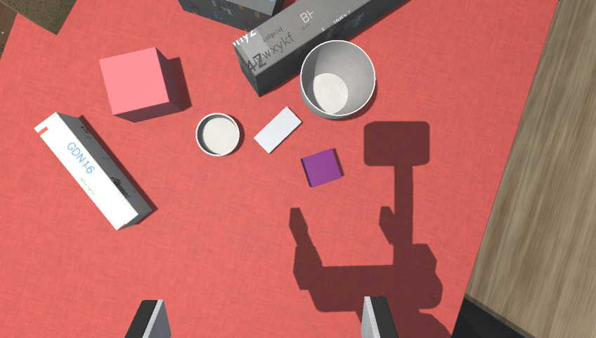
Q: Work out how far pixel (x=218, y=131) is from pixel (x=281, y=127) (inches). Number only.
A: 2.7
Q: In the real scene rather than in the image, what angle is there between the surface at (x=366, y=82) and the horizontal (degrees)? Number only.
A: 85
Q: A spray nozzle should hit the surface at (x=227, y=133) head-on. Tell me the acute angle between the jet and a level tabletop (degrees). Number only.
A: 90
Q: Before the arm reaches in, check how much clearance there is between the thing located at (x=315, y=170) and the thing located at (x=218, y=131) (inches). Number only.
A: 2.6
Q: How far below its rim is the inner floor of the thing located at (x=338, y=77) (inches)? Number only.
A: 2.6
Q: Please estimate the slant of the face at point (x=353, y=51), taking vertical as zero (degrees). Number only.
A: 2
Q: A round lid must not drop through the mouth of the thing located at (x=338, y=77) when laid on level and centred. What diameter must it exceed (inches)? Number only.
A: 2.6
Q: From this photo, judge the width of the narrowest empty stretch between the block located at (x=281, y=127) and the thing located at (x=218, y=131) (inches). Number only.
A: 0.6
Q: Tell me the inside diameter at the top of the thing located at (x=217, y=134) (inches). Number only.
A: 1.6
